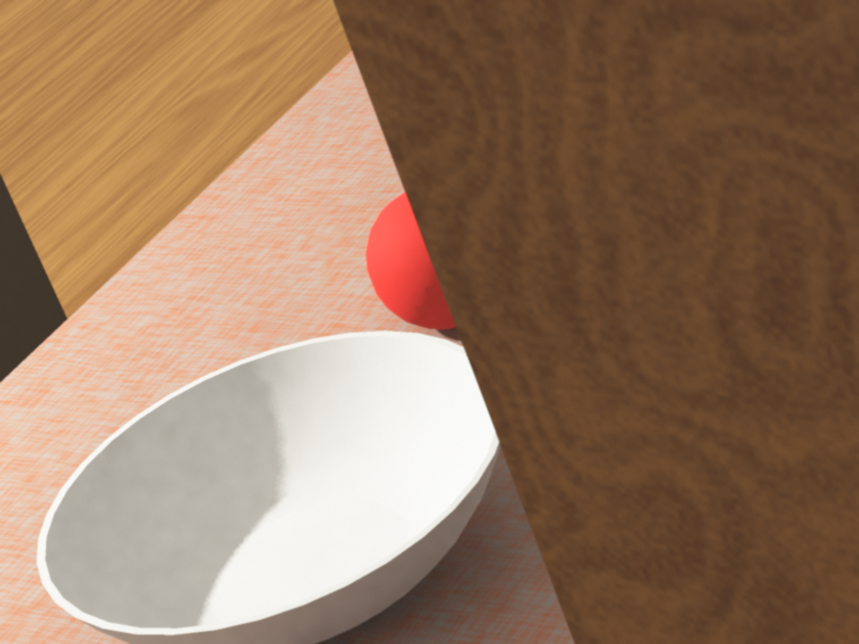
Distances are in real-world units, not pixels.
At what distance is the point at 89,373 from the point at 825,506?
671mm

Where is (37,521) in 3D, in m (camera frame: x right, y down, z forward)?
(-0.159, 0.081, 1.042)

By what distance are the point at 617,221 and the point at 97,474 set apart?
1.680 feet

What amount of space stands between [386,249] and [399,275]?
1.2 centimetres

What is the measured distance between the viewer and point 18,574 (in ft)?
3.318

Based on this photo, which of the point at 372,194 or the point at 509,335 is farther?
the point at 372,194

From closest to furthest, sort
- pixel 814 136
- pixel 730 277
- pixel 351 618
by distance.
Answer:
pixel 814 136
pixel 730 277
pixel 351 618

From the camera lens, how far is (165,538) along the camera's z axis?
971mm

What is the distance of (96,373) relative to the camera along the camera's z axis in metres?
1.136

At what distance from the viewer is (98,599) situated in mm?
925

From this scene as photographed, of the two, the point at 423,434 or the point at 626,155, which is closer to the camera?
the point at 626,155

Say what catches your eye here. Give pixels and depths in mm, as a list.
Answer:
- bowl (275, 495): 986 mm

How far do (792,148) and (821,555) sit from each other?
0.322ft

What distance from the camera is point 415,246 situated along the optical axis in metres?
1.031

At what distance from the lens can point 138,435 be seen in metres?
0.986

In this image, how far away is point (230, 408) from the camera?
0.998 metres

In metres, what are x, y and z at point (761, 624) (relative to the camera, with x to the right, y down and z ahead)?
(0.070, 0.064, 0.539)

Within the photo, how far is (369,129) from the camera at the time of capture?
1.262 m
